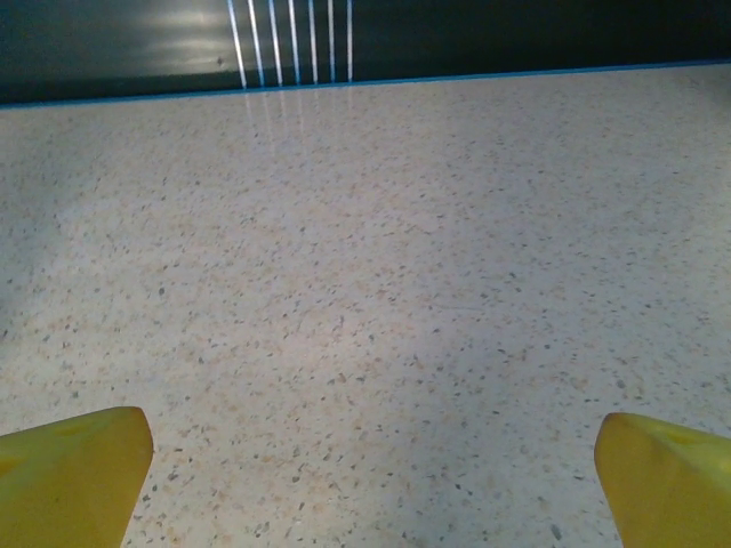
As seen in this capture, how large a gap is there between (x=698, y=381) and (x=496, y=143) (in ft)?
0.761

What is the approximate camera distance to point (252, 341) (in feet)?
0.783

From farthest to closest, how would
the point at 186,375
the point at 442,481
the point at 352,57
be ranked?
1. the point at 352,57
2. the point at 186,375
3. the point at 442,481

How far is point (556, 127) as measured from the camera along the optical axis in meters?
0.398

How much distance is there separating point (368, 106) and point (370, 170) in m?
0.103

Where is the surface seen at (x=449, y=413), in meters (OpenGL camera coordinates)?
(0.040, -0.068, -0.214)

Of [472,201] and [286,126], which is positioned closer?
[472,201]

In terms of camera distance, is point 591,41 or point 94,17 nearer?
point 94,17

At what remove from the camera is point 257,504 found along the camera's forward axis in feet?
0.607

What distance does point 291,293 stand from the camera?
0.859ft

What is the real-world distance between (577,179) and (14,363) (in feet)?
1.262

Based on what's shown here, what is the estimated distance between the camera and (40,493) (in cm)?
6.5

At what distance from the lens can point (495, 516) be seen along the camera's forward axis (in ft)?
0.601

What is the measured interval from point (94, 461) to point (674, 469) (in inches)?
3.80

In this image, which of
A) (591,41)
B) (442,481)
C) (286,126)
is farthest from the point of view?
(591,41)

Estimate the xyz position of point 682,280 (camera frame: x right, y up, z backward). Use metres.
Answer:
(0.198, -0.004, -0.275)

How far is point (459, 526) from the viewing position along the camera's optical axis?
181 mm

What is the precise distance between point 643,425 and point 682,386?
0.610 feet

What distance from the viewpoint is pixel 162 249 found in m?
0.285

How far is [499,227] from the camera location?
304 millimetres

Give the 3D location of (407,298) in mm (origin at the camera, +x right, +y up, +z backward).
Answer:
(24, -15, -261)

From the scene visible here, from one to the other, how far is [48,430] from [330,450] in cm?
14.0

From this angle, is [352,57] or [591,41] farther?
[591,41]
